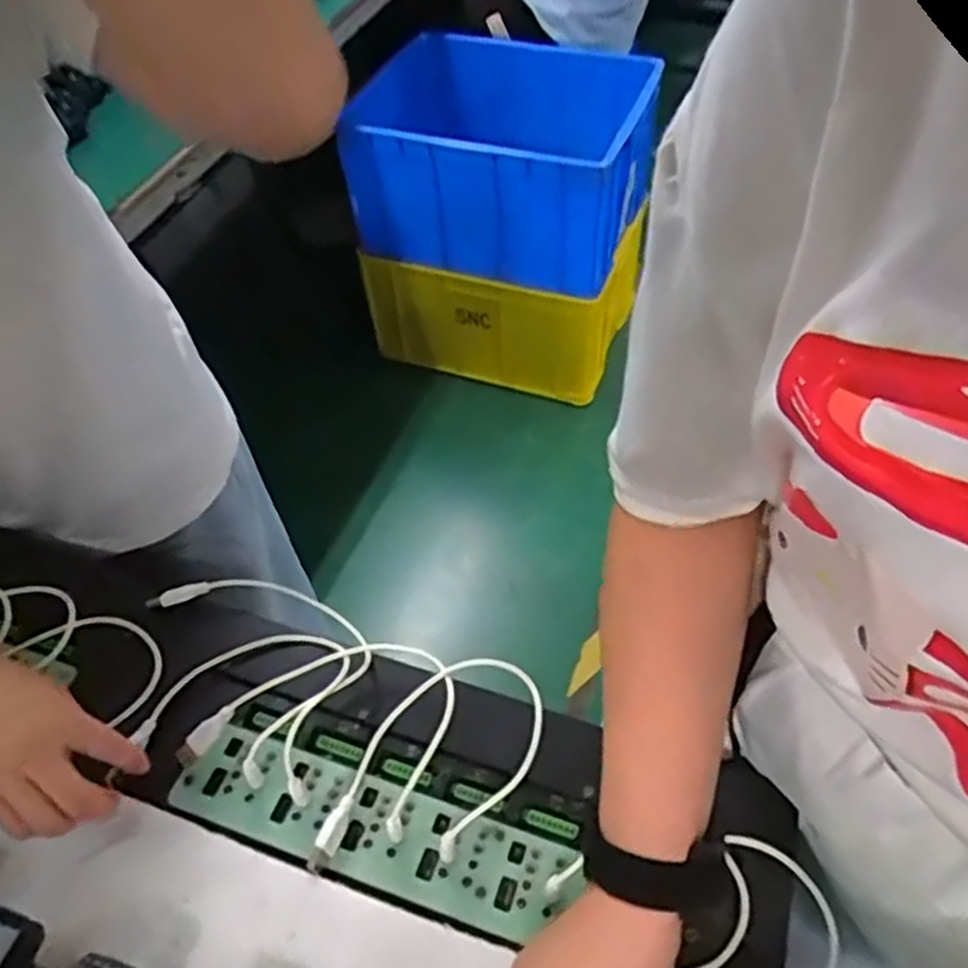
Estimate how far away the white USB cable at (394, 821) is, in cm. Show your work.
Edges: (503, 660), (315, 870)
Actual size ~ 17.4 cm
Size in the image = sqrt((503 - 315)**2 + (870 - 660)**2) = 282 px
Focal length ~ 790 px
Distance = focal length * actual size / size in the image = 790 * 17.4 / 282 = 48.7 cm
